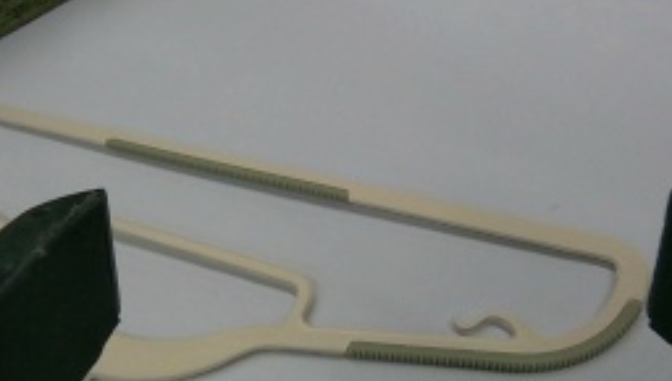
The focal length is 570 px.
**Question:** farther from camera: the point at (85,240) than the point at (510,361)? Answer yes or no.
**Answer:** no

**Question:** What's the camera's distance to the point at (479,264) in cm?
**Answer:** 25.4 cm

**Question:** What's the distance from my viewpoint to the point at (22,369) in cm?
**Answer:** 6.7 cm

